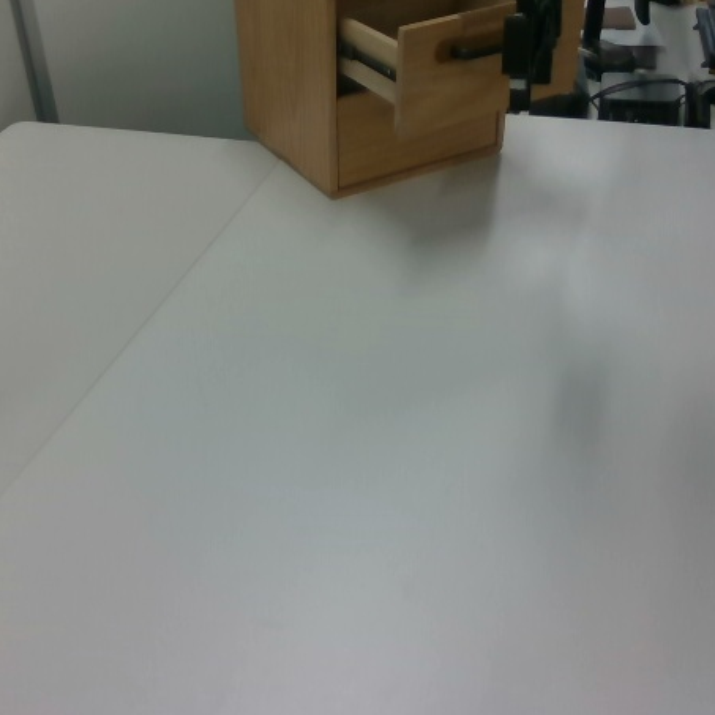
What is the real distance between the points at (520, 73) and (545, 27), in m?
0.061
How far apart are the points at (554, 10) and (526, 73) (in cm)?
9.0
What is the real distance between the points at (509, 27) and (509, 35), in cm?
0.8
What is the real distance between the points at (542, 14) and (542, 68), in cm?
9.7
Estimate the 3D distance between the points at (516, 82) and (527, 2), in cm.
7.9
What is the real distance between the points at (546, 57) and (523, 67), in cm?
12.0
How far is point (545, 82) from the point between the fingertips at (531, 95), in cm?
4.3
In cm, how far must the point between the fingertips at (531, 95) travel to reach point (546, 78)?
4.4
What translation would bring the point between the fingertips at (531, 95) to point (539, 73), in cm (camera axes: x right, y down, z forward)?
1.6, -3.2, 2.6
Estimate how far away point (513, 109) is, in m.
1.034
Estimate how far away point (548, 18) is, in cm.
99.8
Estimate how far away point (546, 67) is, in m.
1.086
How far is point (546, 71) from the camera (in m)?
1.089
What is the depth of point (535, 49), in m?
0.998
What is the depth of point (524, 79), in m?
1.005
